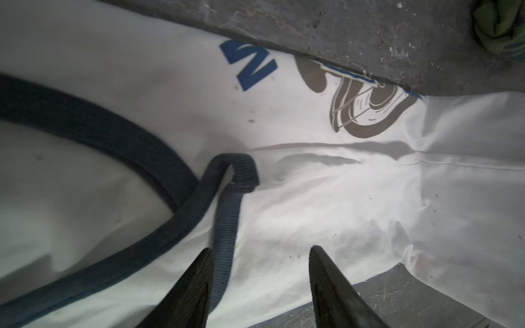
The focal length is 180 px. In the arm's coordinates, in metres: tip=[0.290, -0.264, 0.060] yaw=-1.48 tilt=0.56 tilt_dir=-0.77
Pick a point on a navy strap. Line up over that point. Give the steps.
Navy strap: at (227, 227)
Where the gripper would land: (240, 231)
Gap right in the image ≈ -0.009 m
Gap up in the image ≈ 0.006 m
Image right, in the arm's axes = (cos(yaw), sin(yaw)) = (cos(-1.48), sin(-1.48)) = (0.091, -0.996)
Image up, in the arm's axes = (-sin(yaw), cos(yaw)) = (0.996, 0.091)
Move = gap right * image right + gap up * image up = -0.009 * (0.091, -0.996) + 0.006 * (0.996, 0.091) = (0.005, 0.010) m
Goal = tip + move = (0.290, -0.264) + (0.005, 0.010) = (0.295, -0.254) m
Distance to move = sqrt(0.005^2 + 0.010^2) = 0.011 m
Lined up to begin with (within 0.02 m)? 0.011 < 0.02, so yes
